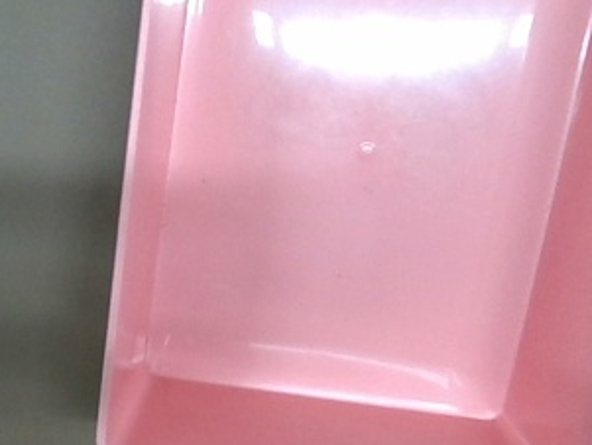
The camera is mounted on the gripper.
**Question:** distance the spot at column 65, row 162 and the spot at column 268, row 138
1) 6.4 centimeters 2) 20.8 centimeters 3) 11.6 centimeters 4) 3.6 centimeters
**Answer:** 3

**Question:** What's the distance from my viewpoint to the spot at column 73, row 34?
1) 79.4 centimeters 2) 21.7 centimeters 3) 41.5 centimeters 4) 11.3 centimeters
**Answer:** 3

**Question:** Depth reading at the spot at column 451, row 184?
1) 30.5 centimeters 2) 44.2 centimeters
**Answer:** 2

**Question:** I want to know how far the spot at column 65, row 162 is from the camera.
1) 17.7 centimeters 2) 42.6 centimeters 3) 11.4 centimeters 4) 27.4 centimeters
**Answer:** 2

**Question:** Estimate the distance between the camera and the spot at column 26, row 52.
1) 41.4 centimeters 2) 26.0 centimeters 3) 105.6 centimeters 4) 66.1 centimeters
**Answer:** 1

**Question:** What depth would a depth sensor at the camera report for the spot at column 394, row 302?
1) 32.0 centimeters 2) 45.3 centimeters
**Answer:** 2

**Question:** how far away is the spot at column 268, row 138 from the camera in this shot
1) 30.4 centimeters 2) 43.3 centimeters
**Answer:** 2

